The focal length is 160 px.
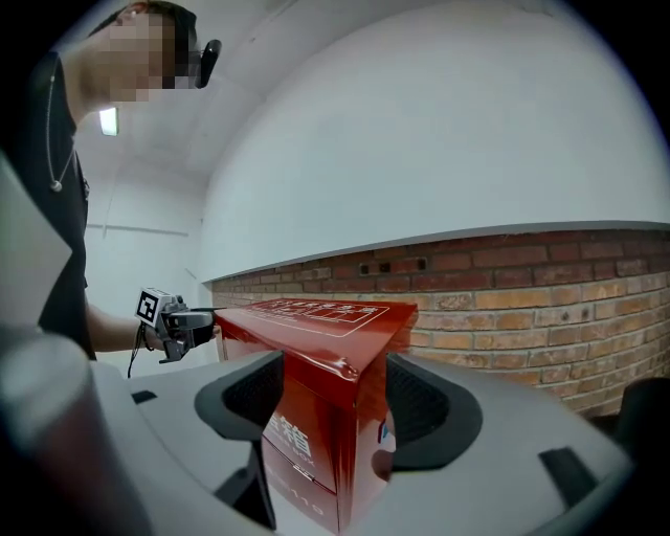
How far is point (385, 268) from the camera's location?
507 mm

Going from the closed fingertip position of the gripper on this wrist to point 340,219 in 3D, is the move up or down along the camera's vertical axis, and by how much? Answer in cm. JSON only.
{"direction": "up", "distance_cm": 20.6}

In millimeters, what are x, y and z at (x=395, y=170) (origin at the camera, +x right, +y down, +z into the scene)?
(162, -268, 372)

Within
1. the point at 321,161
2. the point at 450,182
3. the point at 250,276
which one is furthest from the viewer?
the point at 250,276

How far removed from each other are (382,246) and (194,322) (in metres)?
0.474

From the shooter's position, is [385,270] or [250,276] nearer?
[385,270]

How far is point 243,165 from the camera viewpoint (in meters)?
1.027

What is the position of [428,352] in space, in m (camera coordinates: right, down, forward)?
(0.286, 0.255, 0.412)

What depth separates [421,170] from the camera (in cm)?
33.2

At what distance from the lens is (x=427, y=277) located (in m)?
0.430

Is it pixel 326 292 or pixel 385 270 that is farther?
pixel 326 292

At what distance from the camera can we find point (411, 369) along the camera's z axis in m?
0.076

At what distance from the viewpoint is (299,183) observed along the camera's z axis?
594 mm

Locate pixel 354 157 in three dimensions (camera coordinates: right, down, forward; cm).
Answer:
(6.2, -36.1, 44.8)

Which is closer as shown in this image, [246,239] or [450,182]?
[450,182]

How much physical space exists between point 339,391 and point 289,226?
616 mm

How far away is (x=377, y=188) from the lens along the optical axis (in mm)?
403

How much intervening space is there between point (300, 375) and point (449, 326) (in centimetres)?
45.9

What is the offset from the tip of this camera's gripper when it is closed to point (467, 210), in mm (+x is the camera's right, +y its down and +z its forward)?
(295, -180, 168)

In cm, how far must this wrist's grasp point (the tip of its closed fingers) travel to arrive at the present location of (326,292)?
55.1

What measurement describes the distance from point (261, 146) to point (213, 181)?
151.3 cm

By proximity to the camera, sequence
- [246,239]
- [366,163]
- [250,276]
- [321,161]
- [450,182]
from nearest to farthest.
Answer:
1. [450,182]
2. [366,163]
3. [321,161]
4. [246,239]
5. [250,276]

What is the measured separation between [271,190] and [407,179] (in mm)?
651

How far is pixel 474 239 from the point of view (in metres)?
0.351

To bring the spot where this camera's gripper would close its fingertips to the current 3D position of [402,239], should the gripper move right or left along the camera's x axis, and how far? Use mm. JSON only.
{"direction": "right", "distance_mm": 173}

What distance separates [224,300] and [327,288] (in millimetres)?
1427

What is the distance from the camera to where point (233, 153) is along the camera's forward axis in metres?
1.259
